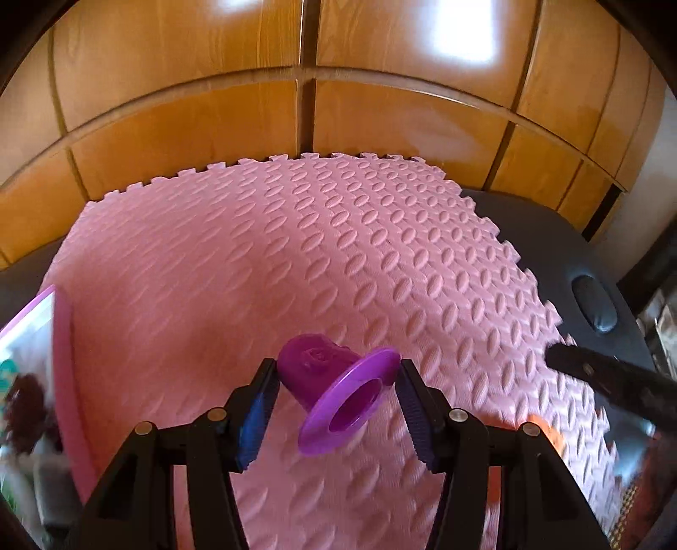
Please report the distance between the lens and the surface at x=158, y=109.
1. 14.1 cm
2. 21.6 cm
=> 2.
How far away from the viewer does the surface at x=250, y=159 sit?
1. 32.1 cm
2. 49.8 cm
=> 1.
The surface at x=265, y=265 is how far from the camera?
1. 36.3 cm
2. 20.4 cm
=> 2.
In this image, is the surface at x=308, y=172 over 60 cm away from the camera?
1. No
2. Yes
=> 1.
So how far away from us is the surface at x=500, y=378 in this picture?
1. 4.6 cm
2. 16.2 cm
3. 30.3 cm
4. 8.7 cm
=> 2.
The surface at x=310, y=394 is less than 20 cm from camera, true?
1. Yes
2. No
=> 1.
